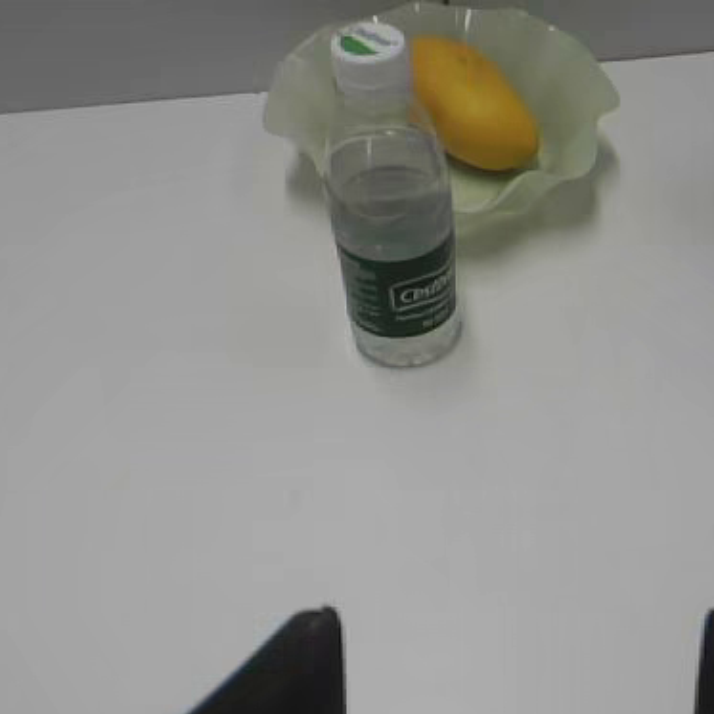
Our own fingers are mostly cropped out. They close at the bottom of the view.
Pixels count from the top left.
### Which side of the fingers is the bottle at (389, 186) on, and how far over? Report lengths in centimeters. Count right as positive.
-5.3

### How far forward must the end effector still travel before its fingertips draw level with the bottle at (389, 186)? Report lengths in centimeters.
33.1

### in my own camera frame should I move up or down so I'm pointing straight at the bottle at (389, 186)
up

